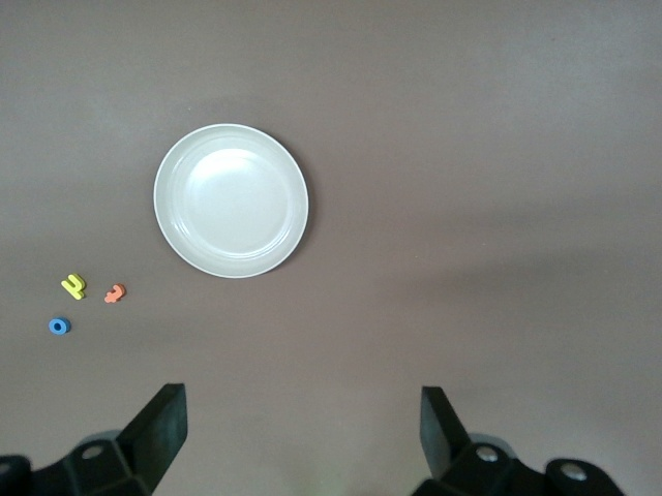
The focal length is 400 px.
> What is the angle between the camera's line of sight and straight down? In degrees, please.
14°.
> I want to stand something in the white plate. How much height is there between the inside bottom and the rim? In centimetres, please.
2 centimeters.
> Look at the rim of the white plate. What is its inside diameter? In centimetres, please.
19 centimeters.
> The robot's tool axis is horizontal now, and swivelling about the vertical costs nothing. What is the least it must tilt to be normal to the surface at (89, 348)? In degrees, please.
90°.
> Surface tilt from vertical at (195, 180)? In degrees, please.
84°.
